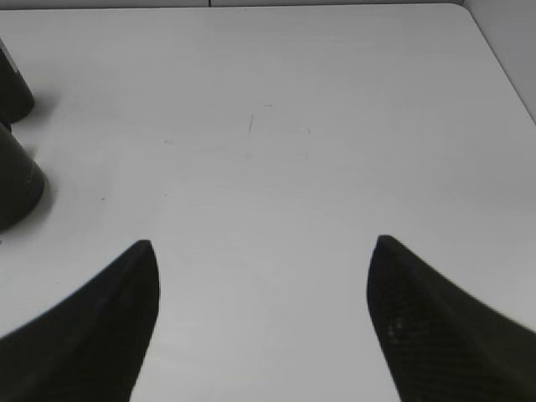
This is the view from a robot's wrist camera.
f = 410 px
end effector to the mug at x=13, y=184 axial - 235 mm
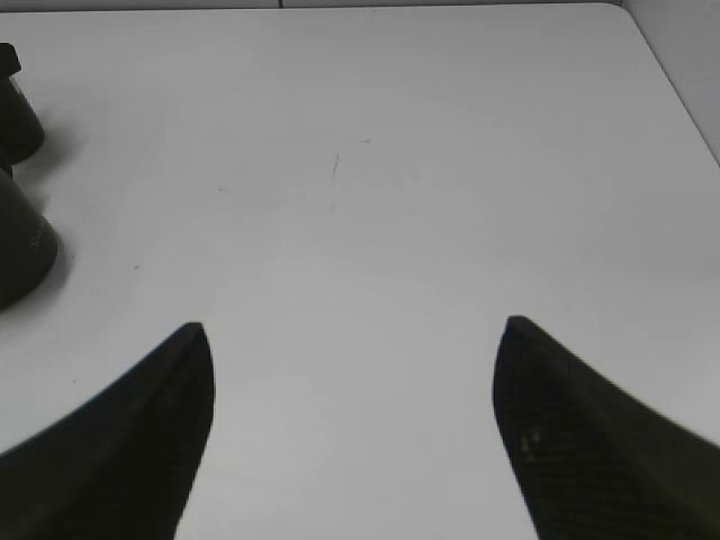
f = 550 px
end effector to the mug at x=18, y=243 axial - 236 mm
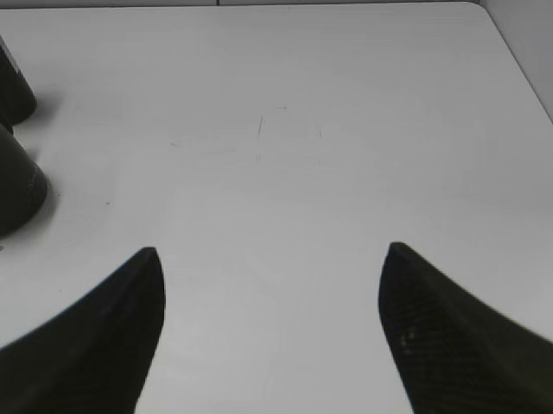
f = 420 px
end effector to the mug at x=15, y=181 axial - 236 mm
